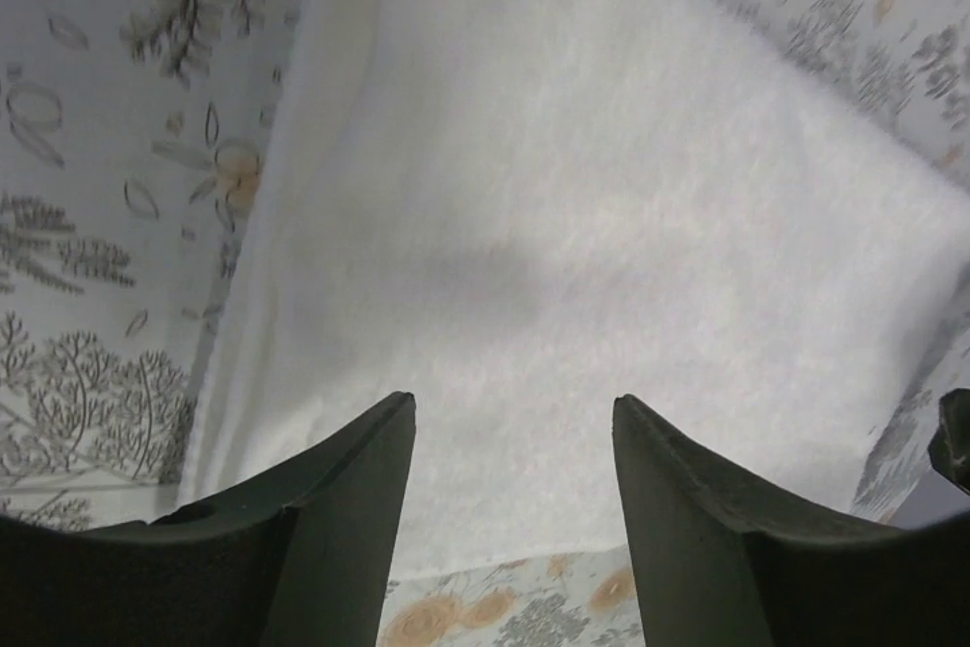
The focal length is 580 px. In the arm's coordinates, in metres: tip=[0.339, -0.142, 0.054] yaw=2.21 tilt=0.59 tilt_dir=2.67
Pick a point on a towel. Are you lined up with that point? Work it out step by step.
Towel: pixel (585, 214)
Going straight down, the gripper lands at: (439, 317)
Gap right in the image ≈ 0.046 m
Gap up in the image ≈ 0.028 m
Image right, in the arm's axes = (cos(yaw), sin(yaw)) = (cos(2.21), sin(2.21)) = (-0.597, 0.803)
Image up, in the arm's axes = (-sin(yaw), cos(yaw)) = (-0.803, -0.597)
Move = gap right × image right + gap up × image up = 0.046 × (-0.597, 0.803) + 0.028 × (-0.803, -0.597) = (-0.050, 0.020) m
Goal = tip + move = (0.339, -0.142) + (-0.050, 0.020) = (0.289, -0.122) m
Distance to move = √((-0.050)² + 0.020²) = 0.054 m
Lined up (within 0.02 m)? 0.054 ≥ 0.02, so no
